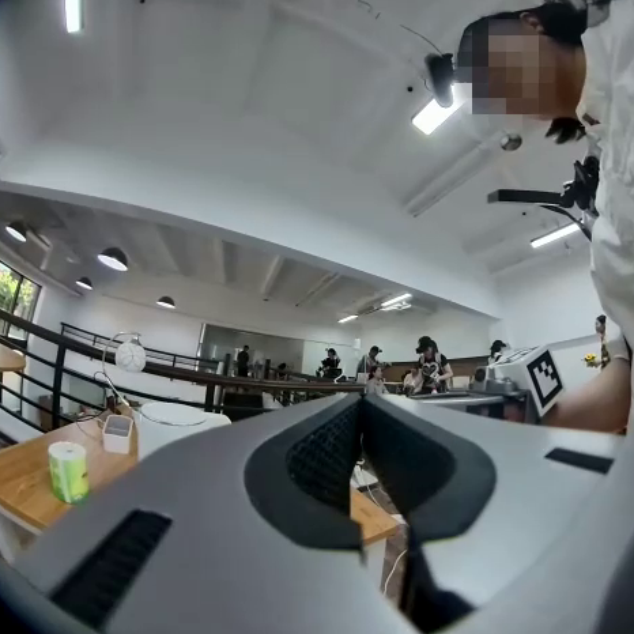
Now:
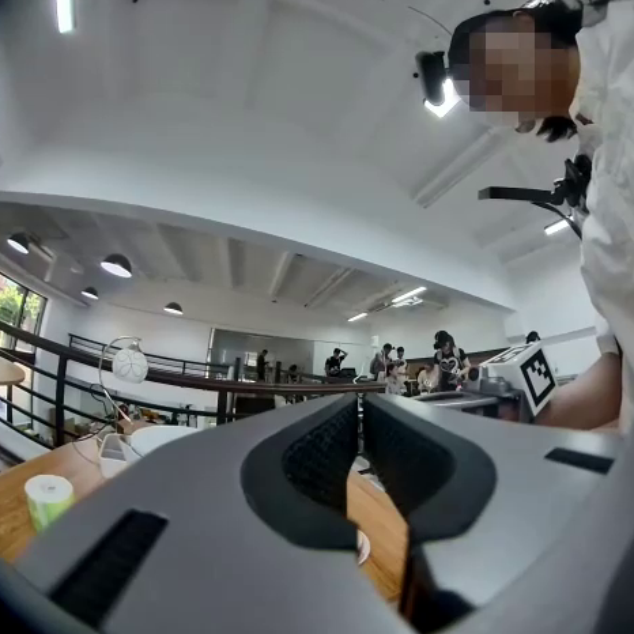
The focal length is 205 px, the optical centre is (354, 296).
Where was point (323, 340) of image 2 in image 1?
[312, 340]
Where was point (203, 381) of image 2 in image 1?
[194, 374]
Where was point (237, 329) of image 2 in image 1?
[228, 326]
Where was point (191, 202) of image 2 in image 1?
[188, 205]
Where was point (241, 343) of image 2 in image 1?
[231, 339]
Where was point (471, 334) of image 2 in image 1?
[456, 340]
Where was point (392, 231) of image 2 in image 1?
[380, 240]
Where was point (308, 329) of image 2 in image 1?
[298, 329]
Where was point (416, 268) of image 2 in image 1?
[403, 276]
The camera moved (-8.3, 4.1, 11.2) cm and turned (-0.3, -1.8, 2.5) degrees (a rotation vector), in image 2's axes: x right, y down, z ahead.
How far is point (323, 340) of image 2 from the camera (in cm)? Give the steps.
Match in image 1: (312, 340)
Lens distortion: small
With the camera's turn undone = (312, 340) rotated by (0.3, 1.8, -2.5) degrees = (321, 340)
Parallax in x = 321 - 323 = -2 px, too small to triangulate
Estimated depth ≈ 596.4 cm
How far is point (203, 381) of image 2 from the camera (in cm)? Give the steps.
Match in image 1: (194, 374)
Lens distortion: too large to triangulate
Estimated depth ≈ 111.0 cm
